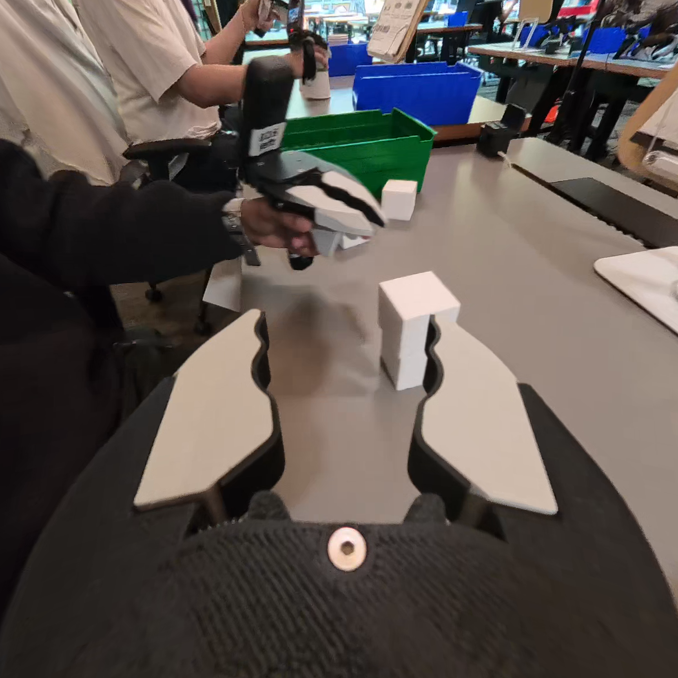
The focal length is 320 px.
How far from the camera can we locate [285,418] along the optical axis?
0.295m

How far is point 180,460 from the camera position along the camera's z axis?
69mm

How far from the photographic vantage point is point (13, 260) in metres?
0.310

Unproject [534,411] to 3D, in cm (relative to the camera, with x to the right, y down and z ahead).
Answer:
(5.1, 1.9, 8.1)

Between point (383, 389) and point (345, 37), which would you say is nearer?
point (383, 389)

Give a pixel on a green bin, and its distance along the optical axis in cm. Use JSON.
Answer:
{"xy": [359, 149], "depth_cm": 51.8}

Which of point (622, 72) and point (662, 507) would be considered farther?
point (622, 72)

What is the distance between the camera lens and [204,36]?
10.341ft

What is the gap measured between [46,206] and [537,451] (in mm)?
429

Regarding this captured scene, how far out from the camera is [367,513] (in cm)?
23.8

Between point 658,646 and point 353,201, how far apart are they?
322 millimetres

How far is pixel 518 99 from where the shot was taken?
2.547m

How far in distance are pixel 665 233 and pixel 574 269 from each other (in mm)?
198

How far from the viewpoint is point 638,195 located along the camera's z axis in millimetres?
552

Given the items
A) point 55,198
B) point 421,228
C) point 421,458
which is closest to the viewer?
point 421,458

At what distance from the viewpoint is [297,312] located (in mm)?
392

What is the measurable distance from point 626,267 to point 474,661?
540mm

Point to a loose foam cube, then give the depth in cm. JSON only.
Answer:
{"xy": [399, 198], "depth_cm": 50.9}

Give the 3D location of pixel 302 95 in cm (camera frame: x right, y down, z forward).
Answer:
(-13.1, -88.2, 112.2)
